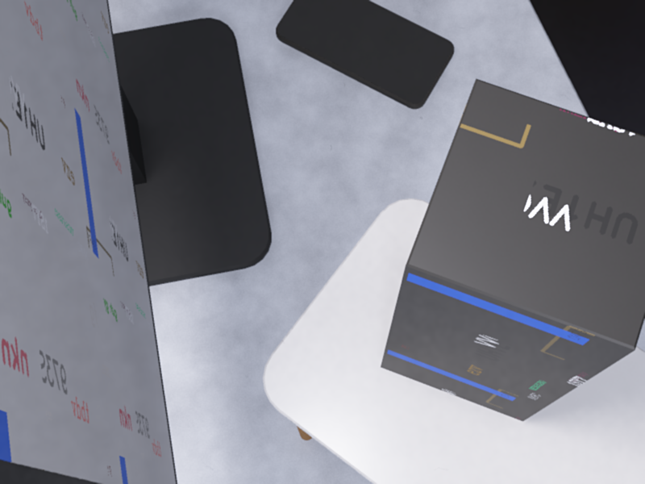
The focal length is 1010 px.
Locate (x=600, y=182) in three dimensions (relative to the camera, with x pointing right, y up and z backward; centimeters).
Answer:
(9.4, 2.0, -34.1)

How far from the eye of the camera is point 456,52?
845 mm

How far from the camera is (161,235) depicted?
2.602 ft

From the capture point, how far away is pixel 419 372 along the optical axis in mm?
503

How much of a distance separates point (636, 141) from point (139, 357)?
0.306m

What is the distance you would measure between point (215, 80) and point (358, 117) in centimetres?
12.1

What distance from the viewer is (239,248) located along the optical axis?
789 mm

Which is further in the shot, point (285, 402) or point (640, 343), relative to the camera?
point (640, 343)

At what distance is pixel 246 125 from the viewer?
0.818 meters

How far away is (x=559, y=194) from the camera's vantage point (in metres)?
0.340

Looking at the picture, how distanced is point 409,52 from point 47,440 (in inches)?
22.60

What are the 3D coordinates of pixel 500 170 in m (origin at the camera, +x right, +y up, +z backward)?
(0.060, 0.024, -0.343)

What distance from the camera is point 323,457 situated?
753 mm

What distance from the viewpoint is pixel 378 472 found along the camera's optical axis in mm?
518

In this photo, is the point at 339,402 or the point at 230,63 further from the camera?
the point at 230,63

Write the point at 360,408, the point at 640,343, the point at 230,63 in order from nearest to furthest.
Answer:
the point at 360,408, the point at 640,343, the point at 230,63

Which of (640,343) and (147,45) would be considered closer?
(640,343)

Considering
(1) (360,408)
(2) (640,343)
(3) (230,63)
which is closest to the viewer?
(1) (360,408)

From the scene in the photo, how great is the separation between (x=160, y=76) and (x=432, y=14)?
9.24 inches

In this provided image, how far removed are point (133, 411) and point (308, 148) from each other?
36.9cm

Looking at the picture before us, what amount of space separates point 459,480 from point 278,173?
36.5cm

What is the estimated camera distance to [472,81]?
2.747 feet

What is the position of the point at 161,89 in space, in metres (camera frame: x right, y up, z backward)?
(-0.132, 0.125, -0.828)
